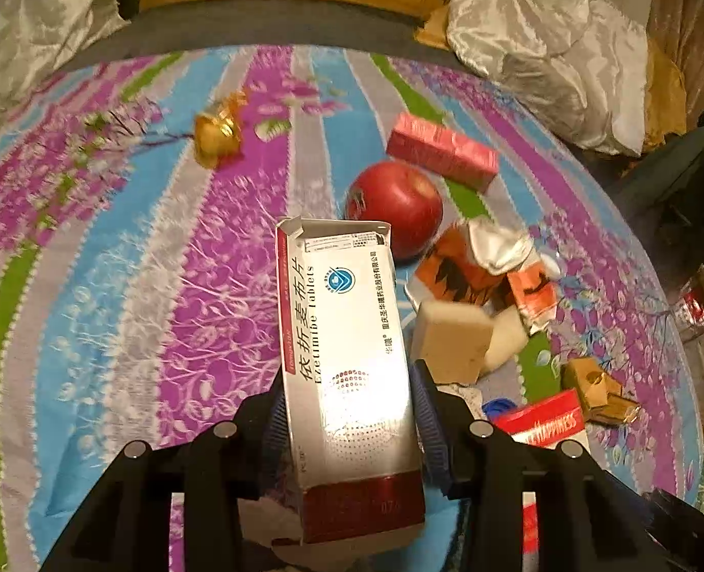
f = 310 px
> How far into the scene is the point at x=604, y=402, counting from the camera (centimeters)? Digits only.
17.1
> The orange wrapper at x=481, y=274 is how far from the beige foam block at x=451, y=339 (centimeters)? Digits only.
4.2
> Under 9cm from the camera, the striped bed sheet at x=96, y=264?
No
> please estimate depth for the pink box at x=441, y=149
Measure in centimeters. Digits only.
32.2
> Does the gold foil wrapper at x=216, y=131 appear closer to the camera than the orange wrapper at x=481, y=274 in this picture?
No
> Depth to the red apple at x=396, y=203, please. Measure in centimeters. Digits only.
21.9
